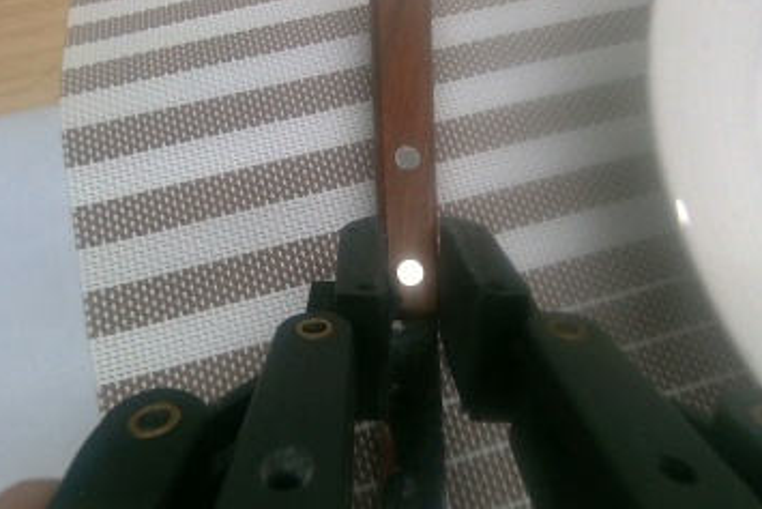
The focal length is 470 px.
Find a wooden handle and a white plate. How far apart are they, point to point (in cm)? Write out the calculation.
Wooden handle: at (402, 16), depth ≈ 10.7 cm
White plate: at (733, 61), depth ≈ 10.2 cm
Offset across the image ≈ 7.4 cm
Depth offset = 10.7 − 10.2 = 0.5 cm
Total distance = √(offset across the image² + depth offset²) = √(7.4² + 0.5²) = 7.4 cm
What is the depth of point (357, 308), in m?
0.08
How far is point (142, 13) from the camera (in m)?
0.14
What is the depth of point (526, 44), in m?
0.14
